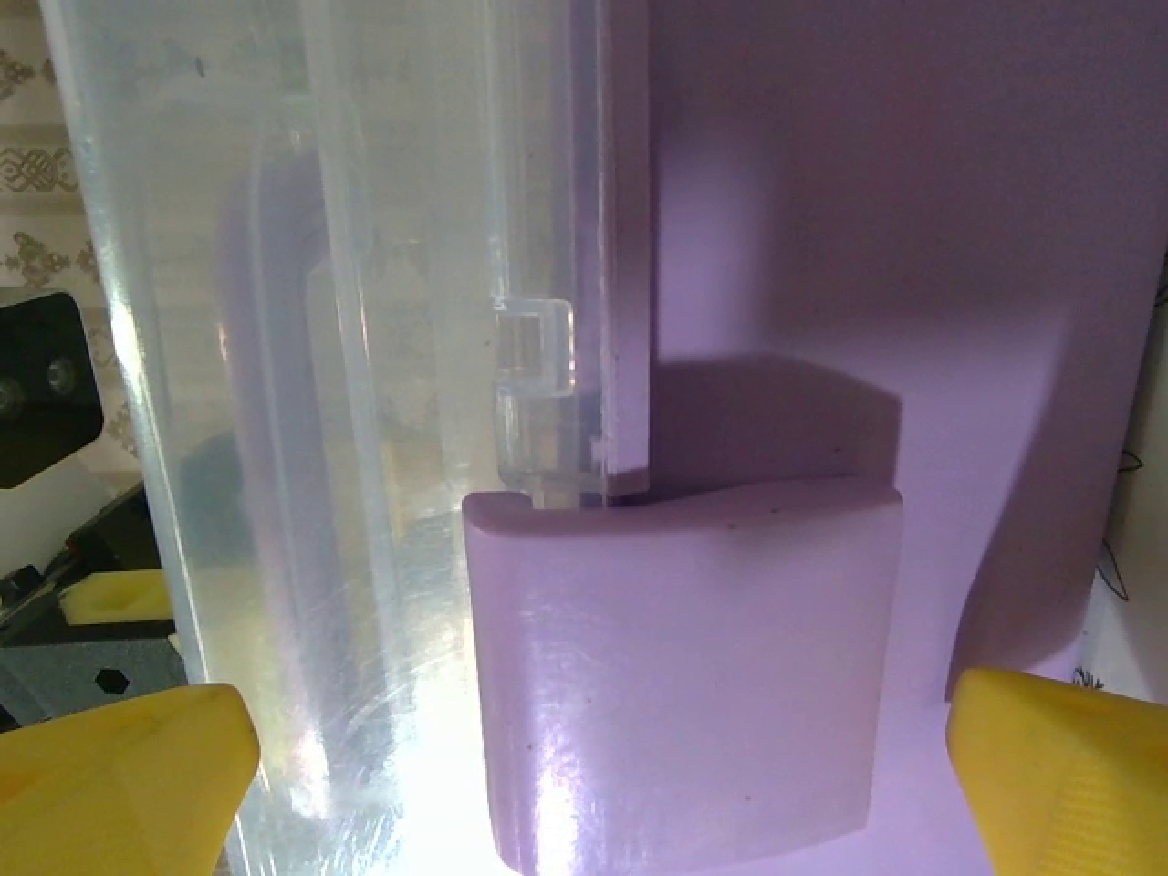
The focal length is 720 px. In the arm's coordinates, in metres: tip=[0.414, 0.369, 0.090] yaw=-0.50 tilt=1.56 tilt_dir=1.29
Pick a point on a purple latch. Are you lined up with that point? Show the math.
Purple latch: at (685, 667)
Spot straight below the gripper: (908, 707)
Offset right in the image ~ 0.018 m (as if seen from straight overhead; perspective puts the point's pixel left of the landing spot)
Offset up in the image ~ -0.006 m (as if seen from straight overhead; perspective puts the point's pixel above the landing spot)
Image right, in the arm's axes = (cos(yaw), sin(yaw)) = (cos(-0.50), sin(-0.50)) = (0.878, -0.479)
Image up, in the arm's axes = (-sin(yaw), cos(yaw)) = (0.479, 0.878)
Move = offset right * image right + offset up * image up = 0.018 * (0.878, -0.479) + (-0.006) * (0.479, 0.878) = (0.013, -0.014) m
Target = tip + move = (0.414, 0.369) + (0.013, -0.014) = (0.427, 0.355) m
Length of the move = sqrt(0.013**2 + (-0.014)**2) = 0.019 m
Lined up (within 0.02 m)? 0.019 < 0.02, so yes
